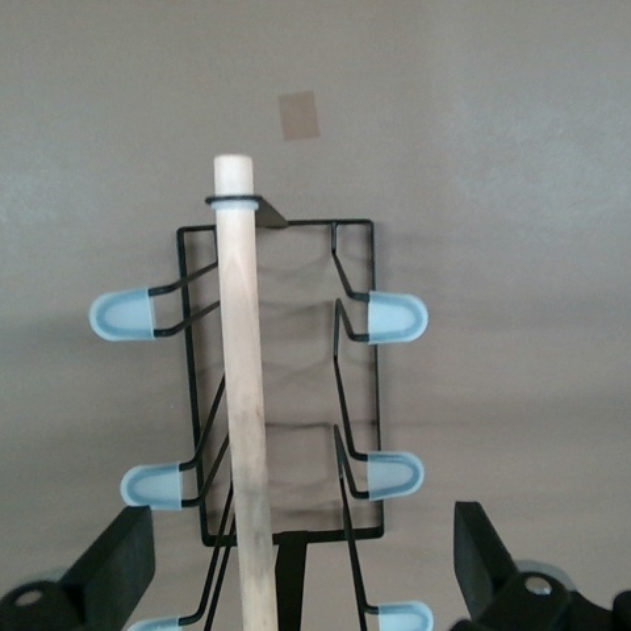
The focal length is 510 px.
[request] When swapping the blue-tipped prongs at (389, 317) and the rod at (245, 396), which object travels toward the left of the frame: the blue-tipped prongs at (389, 317) or the rod at (245, 396)?
[reply] The blue-tipped prongs
[request] Reading the scene left to right like a line of text, which comes first, the rod at (245, 396) or the blue-tipped prongs at (389, 317)?
[reply] The rod
